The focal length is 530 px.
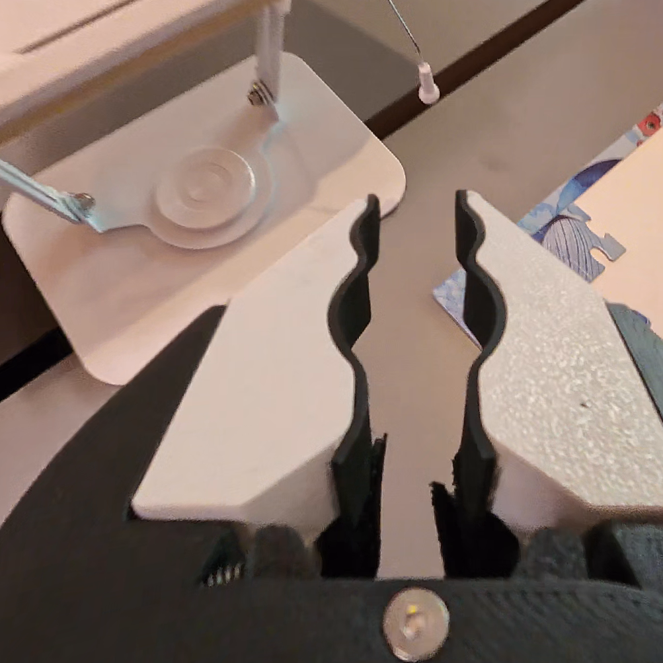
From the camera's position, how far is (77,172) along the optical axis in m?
0.377

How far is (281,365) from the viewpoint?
0.086 metres

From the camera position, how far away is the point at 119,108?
39.4 cm

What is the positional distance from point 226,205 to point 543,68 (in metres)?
0.254

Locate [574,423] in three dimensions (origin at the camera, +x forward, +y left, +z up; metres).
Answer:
(0.071, -0.034, -0.012)

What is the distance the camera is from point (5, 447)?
0.335 metres

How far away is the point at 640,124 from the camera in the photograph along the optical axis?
0.336m

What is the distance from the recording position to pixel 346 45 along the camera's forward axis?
1.275ft

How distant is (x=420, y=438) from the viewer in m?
0.303

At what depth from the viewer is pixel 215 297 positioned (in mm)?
339

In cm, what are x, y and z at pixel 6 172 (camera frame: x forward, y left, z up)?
(27.0, 14.8, 7.7)

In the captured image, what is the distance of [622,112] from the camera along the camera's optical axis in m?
0.340

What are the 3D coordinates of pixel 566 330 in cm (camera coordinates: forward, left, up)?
(8.4, -3.9, 0.0)
